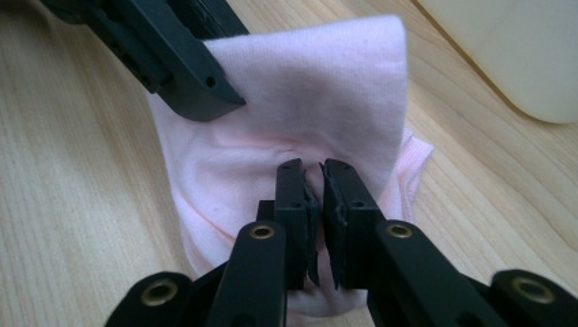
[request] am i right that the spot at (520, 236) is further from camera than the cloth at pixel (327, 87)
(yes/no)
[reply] Yes.
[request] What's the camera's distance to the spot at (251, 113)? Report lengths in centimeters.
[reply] 8.5 cm from the camera.
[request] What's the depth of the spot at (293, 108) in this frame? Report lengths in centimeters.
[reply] About 8.4 cm from the camera.
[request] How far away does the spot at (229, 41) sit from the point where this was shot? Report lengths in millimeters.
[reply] Somewhere near 76 mm.
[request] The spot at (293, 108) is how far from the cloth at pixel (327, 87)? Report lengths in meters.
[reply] approx 0.013 m
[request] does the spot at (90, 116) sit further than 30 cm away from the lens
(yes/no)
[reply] No.
